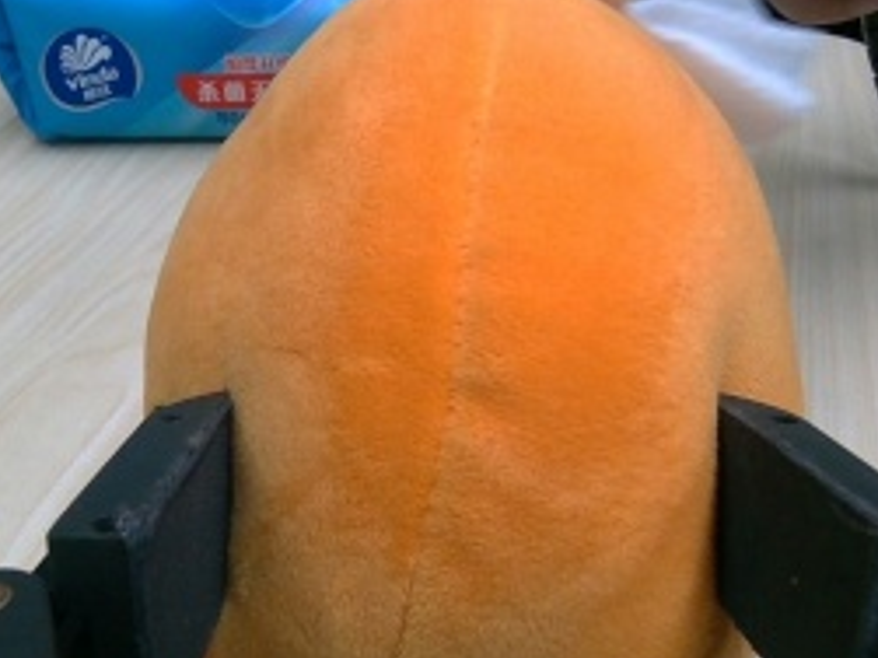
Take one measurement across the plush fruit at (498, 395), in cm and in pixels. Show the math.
Physical span: about 9.1 cm
Opposite edges: (145, 395), (799, 395)
Span in pixels = 799 - 145 = 654 px
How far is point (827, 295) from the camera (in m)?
0.243
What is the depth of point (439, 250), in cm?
8.2
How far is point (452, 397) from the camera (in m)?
0.080
